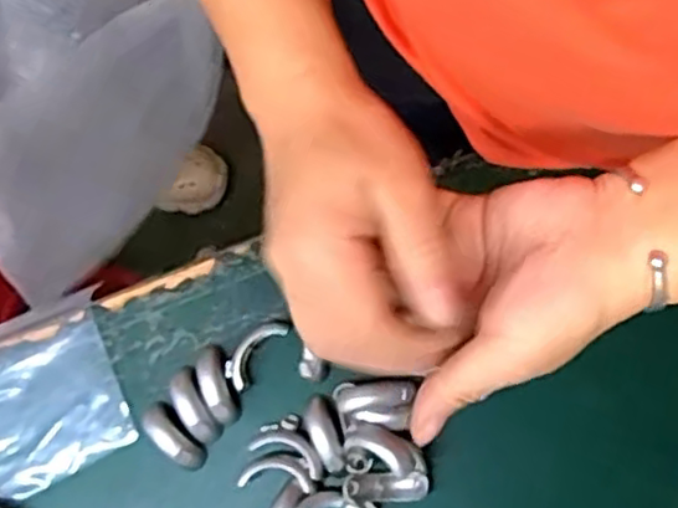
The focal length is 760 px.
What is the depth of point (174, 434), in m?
0.46
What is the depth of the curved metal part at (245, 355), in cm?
49.1
